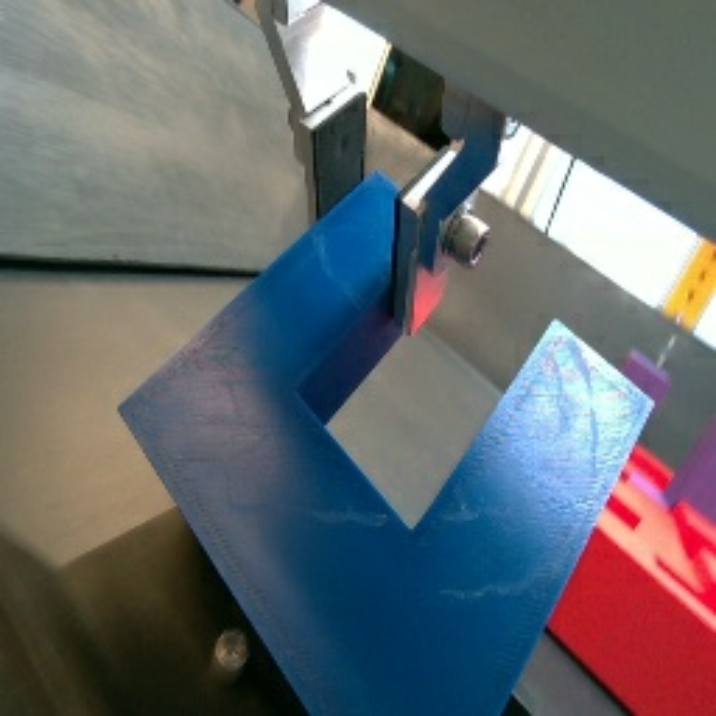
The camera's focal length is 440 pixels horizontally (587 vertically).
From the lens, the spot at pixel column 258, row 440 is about 15.3cm away.
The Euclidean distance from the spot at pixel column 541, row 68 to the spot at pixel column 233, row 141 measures 34.4cm.
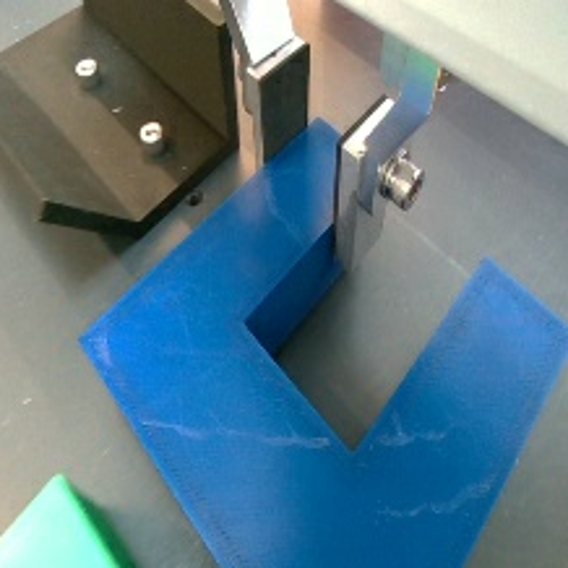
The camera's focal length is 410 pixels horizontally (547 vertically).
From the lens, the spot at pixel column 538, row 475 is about 13.3cm away.
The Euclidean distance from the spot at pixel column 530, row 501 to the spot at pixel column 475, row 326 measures 5.3cm.
